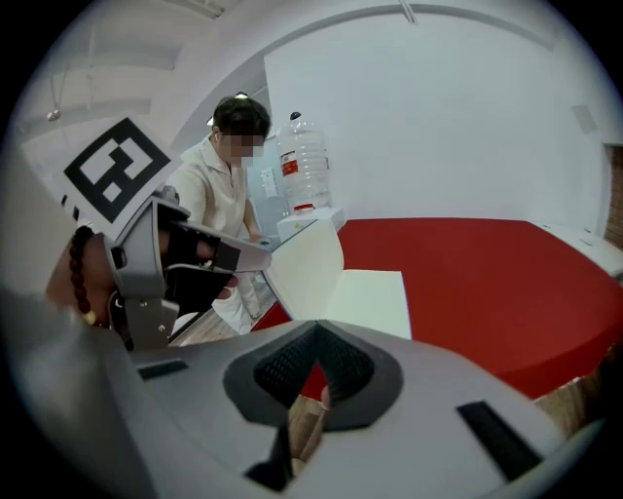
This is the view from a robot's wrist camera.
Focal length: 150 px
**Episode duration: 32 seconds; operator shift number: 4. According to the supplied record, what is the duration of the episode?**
32 seconds

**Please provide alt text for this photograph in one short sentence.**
A hand-held gripper device holds up one side of an open notebook on a red table.

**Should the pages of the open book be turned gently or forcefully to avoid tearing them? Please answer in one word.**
Gently

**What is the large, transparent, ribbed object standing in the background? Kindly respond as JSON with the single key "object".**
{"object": "water bottle"}

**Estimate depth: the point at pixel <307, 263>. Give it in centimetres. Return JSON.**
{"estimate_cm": 24.3}

